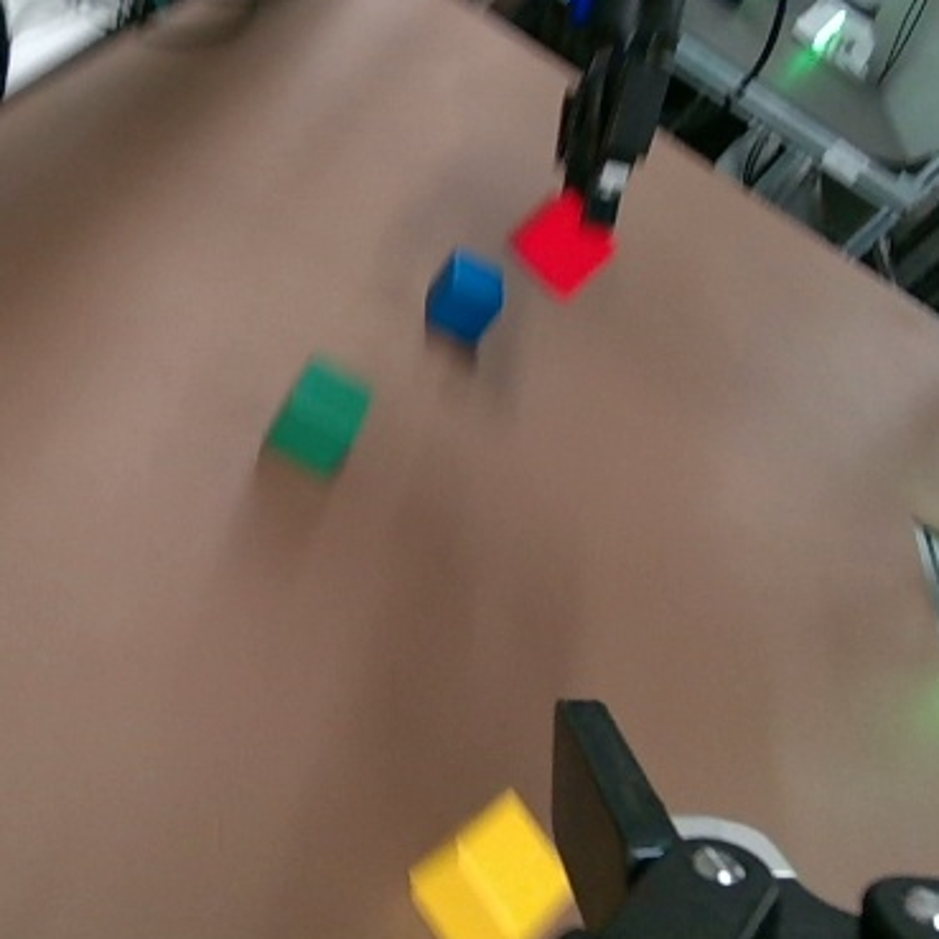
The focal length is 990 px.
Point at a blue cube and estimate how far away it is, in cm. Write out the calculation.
Pixel: (464, 296)
Edges: (445, 334), (485, 263)
Size in the image = √((485 - 445)² + (334 - 263)²) = 81 px
Actual size ≈ 6.8 cm
Depth = focal length × actual size / size in the image = 990 × 6.8 / 81 = 83.1 cm
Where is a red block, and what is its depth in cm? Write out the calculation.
Pixel: (563, 245)
Edges: (534, 214), (595, 276)
Size in the image = √((595 - 534)² + (276 - 214)²) = 87 px
Actual size ≈ 5.5 cm
Depth = focal length × actual size / size in the image = 990 × 5.5 / 87 = 62.6 cm
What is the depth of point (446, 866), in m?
0.477
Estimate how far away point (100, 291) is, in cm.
68.8
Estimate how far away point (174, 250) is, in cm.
75.4
